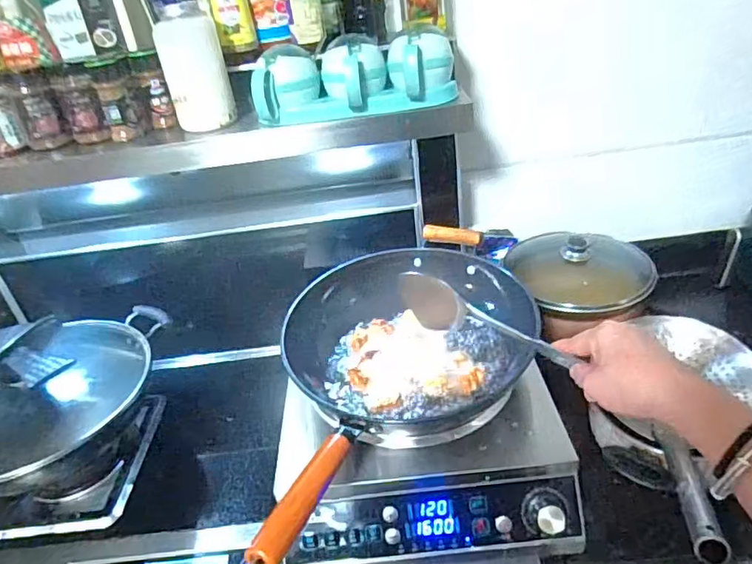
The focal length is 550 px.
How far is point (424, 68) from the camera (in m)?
0.666
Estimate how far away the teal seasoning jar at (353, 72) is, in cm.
71.4
